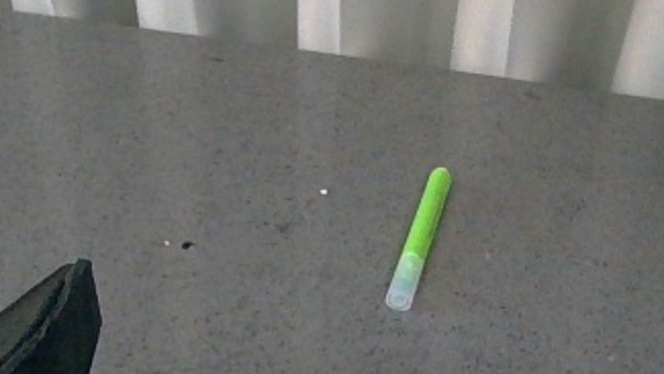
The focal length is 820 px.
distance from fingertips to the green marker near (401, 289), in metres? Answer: 0.390
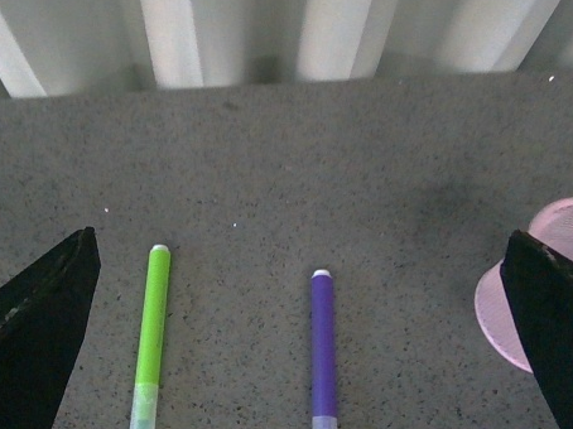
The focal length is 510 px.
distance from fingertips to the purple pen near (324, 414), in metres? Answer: 0.258
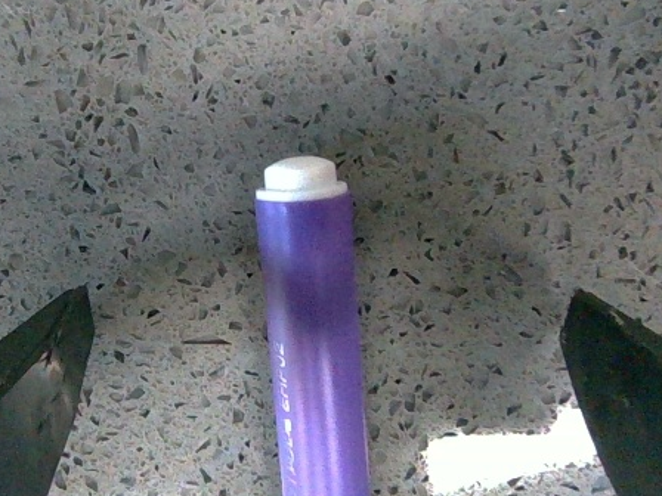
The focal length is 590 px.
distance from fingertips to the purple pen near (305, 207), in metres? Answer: 0.021
